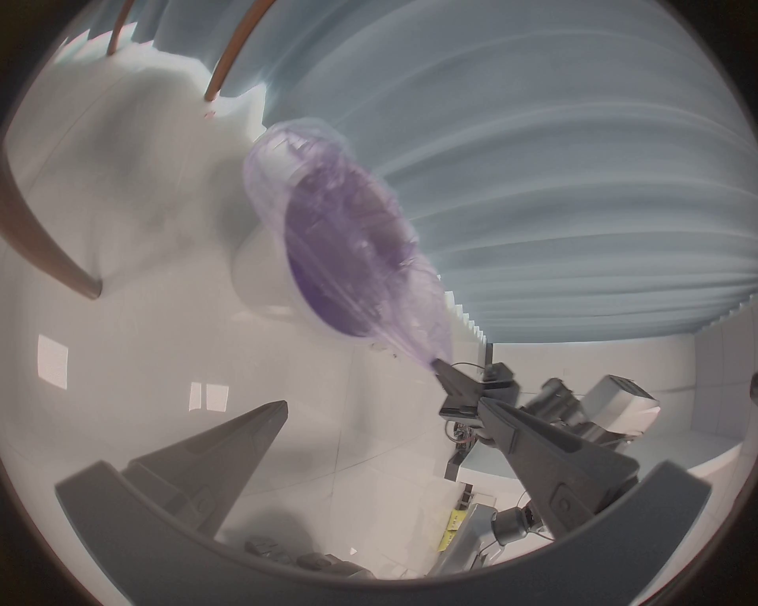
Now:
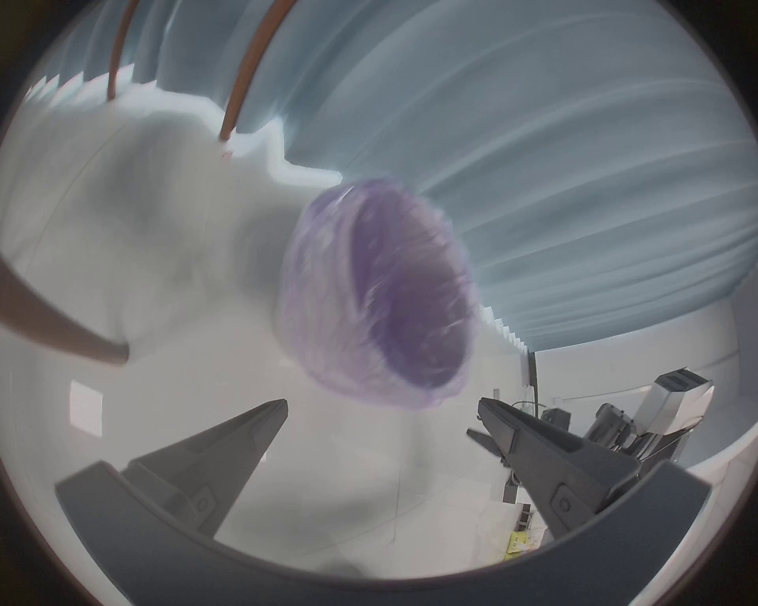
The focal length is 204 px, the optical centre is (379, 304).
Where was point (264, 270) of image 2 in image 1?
[230, 226]
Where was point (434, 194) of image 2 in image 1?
[401, 174]
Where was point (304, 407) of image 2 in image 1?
[256, 359]
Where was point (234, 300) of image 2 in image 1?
[199, 250]
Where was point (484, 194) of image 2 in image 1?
[449, 180]
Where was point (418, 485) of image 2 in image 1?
[358, 446]
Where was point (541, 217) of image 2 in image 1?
[506, 212]
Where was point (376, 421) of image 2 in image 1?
[320, 378]
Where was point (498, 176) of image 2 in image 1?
[465, 165]
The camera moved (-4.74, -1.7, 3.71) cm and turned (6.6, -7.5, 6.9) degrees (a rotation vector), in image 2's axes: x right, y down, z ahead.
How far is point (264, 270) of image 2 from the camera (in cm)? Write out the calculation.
In image 1: (230, 226)
Lens distortion: too large to triangulate
Estimated depth ≈ 31.3 cm
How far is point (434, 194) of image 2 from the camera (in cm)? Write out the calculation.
In image 1: (401, 174)
Lens distortion: too large to triangulate
Estimated depth ≈ 45.6 cm
